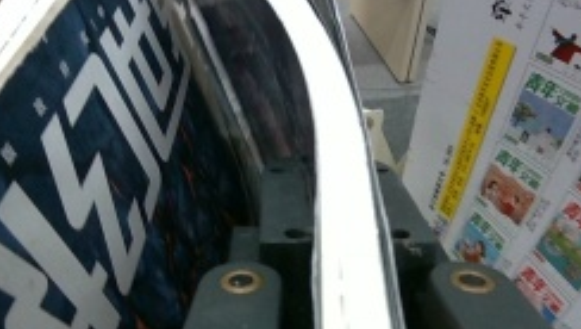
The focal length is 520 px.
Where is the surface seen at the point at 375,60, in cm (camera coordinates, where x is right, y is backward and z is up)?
(31.2, -191.7, 38.3)

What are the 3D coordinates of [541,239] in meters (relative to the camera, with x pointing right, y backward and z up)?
(0.097, -0.200, -0.029)

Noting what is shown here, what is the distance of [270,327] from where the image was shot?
0.205ft

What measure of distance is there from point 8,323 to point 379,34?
193.9 centimetres

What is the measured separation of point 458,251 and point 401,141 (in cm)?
134.2

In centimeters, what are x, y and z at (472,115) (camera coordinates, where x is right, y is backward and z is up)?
(7.4, -21.2, 2.0)

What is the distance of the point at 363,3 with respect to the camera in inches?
79.79

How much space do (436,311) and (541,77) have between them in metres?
0.140

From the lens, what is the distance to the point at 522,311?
64mm

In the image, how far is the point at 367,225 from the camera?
0.075 meters

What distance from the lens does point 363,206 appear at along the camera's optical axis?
3.05 inches

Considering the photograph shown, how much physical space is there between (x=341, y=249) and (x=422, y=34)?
1733 millimetres

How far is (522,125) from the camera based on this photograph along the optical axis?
0.194m

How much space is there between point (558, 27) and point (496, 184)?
0.071m

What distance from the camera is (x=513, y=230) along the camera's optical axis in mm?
213

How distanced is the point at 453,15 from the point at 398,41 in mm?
1639

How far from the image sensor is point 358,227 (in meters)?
0.075

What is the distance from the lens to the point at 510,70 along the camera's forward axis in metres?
0.190
